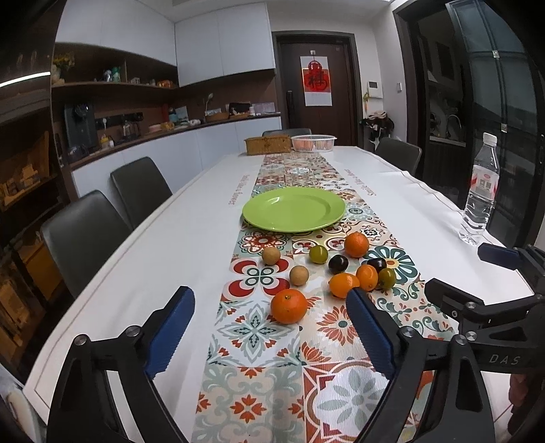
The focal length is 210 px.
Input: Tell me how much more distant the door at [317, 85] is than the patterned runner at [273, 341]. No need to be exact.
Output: 182 cm
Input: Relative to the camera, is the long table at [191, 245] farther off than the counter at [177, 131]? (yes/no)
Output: no
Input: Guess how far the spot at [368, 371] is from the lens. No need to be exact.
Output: 15 cm
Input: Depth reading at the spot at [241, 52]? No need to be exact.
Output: 149 cm
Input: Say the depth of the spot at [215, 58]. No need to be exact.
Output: 151 cm
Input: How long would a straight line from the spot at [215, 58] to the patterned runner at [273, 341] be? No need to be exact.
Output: 233 cm
